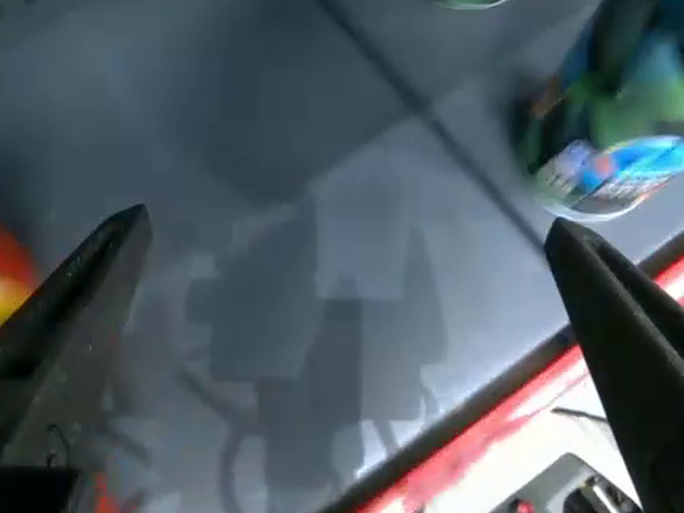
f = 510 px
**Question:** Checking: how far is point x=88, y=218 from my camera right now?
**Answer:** 248 millimeters

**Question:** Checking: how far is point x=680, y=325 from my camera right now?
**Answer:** 97 millimeters

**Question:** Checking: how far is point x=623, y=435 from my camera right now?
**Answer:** 104 millimeters

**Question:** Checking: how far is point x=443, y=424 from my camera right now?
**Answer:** 227 millimeters

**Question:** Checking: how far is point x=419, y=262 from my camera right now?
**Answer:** 248 millimeters

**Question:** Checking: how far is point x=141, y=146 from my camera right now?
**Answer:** 262 millimeters

